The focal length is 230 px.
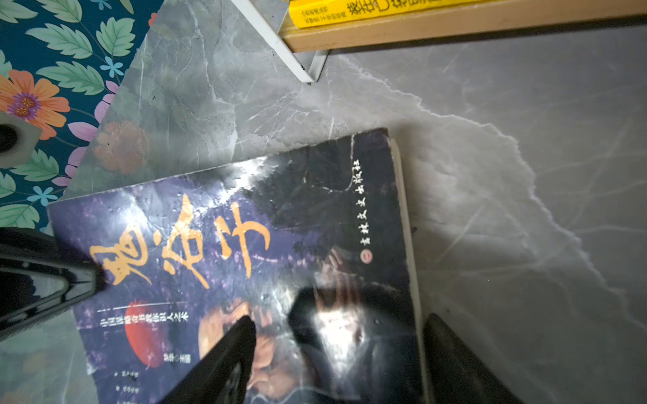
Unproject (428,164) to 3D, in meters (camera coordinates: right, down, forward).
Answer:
(0.054, -0.018, 0.115)

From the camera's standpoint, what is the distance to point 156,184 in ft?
0.478

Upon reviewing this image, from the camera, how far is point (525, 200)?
91 mm

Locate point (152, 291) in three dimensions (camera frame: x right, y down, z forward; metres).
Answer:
(-0.103, 0.050, 0.148)

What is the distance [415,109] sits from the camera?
0.126m

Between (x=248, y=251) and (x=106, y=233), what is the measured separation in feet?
0.379

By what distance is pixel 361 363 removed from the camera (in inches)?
3.59

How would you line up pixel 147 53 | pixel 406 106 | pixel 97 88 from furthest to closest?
1. pixel 97 88
2. pixel 147 53
3. pixel 406 106

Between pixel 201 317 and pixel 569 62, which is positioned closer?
pixel 569 62

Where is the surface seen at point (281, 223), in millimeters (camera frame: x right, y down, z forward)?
(-19, 9, 112)

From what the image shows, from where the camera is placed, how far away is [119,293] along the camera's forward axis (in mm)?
160

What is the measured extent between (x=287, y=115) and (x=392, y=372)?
0.162 m

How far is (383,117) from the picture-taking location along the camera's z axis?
0.135 meters

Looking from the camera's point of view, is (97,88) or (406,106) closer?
(406,106)

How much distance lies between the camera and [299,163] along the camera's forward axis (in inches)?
4.29

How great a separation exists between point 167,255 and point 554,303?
0.187m

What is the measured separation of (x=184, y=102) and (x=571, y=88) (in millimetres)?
332

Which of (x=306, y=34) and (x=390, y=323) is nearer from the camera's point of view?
(x=390, y=323)

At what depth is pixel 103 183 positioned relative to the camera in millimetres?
330

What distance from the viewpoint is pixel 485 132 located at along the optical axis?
0.105 metres

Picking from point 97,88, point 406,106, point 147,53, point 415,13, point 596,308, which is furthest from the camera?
point 97,88

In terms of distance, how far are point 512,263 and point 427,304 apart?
1.47 inches
